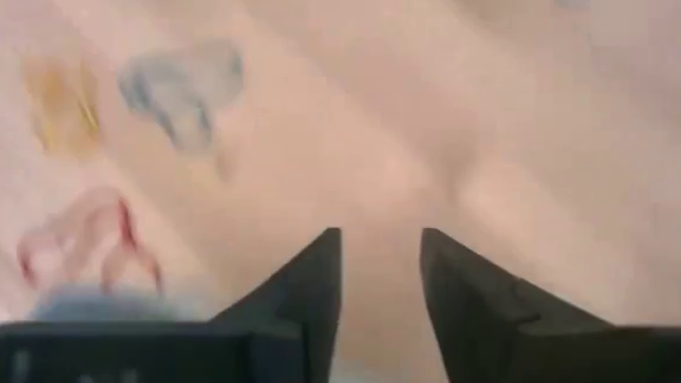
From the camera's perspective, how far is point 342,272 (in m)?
0.234

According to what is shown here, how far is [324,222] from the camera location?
23.9cm

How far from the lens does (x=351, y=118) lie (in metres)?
0.246

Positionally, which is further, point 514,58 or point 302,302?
point 514,58

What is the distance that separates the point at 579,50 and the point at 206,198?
10.02 inches

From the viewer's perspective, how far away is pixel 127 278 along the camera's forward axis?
249 millimetres

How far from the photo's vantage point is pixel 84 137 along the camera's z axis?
26.5 centimetres

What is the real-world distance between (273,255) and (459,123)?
142mm

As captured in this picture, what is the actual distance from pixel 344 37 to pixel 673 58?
0.664 ft

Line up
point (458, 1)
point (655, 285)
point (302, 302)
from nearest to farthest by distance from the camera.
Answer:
point (302, 302)
point (655, 285)
point (458, 1)

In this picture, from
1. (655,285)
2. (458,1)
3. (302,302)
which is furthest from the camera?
(458,1)

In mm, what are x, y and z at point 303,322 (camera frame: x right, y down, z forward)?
(-6, 22, 65)

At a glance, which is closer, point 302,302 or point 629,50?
point 302,302

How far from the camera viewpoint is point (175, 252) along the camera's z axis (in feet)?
0.812

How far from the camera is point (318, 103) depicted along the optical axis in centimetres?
25.0

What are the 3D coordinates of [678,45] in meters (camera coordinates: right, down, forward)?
(0.206, -0.089, 0.230)

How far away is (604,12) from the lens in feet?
0.779

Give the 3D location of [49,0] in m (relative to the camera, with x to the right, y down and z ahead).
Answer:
(-0.215, -0.141, 0.283)

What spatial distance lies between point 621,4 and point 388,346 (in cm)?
25.7

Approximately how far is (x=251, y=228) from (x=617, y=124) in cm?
23.3

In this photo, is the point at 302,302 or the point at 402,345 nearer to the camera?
the point at 302,302

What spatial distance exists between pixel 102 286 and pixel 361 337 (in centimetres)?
17.1

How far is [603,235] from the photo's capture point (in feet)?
0.721
